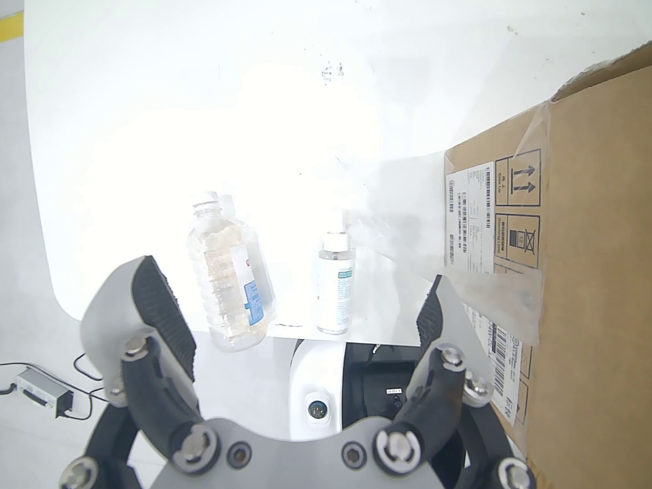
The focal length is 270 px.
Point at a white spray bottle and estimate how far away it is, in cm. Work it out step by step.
Location: (334, 286)
Endpoints: (330, 334), (339, 219)
Apparent size = √((339 - 330)² + (334 - 219)²) = 115 px
Physical size ≈ 13.0 cm
Distance from the camera = focal length · physical size / apparent size = 270 · 13.0 / 115 = 30.5 cm
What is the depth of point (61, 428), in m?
1.275
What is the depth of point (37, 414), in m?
1.279
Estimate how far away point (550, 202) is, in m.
0.135
